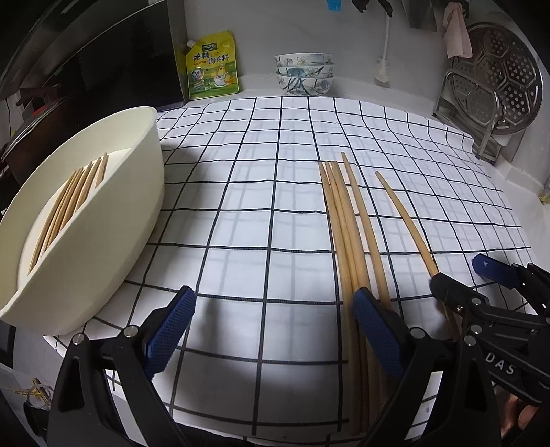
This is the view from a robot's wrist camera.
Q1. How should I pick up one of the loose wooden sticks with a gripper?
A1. Close the fingers gently across its narrow width near the middle, keeping clear of the neighbouring sticks.

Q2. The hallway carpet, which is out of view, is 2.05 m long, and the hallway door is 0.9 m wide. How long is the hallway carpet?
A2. 2.05 m

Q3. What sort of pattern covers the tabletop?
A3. Dark grid lines on white

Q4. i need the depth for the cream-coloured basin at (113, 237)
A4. 10.3 cm

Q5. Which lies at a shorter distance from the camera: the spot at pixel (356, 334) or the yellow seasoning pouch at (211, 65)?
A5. the spot at pixel (356, 334)

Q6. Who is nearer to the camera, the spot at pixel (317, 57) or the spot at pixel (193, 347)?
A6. the spot at pixel (193, 347)

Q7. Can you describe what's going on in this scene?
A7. Several thin wooden sticks lie on a white surface with dark grid lines, with dark gripper parts with blue tips reaching in from the near edge. A large pale container on the left holds more sticks. Behind them are a yellow and green packet, some stacked bowls and a metal rack with round holes.

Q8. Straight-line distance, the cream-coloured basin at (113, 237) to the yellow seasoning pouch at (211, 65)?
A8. 48.0 cm

